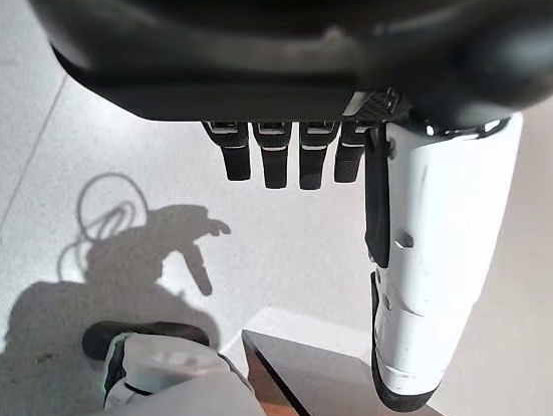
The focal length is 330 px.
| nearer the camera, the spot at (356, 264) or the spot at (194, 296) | spot at (194, 296) |
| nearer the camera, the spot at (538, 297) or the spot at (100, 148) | spot at (100, 148) |
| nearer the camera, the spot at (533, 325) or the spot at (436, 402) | spot at (436, 402) |
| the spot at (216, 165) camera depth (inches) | 25.5 |
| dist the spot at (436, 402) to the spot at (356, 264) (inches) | 14.7 |
